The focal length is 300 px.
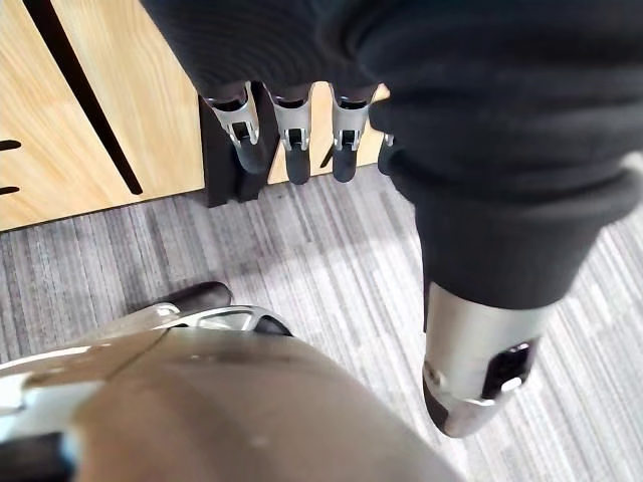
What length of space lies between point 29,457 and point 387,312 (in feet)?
2.02

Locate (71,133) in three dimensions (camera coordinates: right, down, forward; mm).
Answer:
(-272, -124, 320)

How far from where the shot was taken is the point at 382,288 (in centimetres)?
67.8

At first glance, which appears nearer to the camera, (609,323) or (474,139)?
(474,139)

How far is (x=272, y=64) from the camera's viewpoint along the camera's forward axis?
7.6cm

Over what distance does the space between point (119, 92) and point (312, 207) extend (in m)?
0.42

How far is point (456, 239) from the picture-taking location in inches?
2.52

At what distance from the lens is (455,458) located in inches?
24.62

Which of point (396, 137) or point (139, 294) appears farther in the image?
point (139, 294)

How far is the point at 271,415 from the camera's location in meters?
0.11

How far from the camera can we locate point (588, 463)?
0.73m

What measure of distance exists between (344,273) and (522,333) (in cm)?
58.9

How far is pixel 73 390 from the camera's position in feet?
0.43

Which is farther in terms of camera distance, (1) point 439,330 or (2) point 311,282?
(2) point 311,282

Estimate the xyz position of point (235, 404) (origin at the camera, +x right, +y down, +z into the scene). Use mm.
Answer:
(-36, 58, 116)

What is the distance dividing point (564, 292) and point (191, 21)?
102 mm

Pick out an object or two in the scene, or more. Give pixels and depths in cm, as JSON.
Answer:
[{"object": "wooden stand", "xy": [89, 119], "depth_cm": 31.1}]

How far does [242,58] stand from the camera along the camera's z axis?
0.248 ft
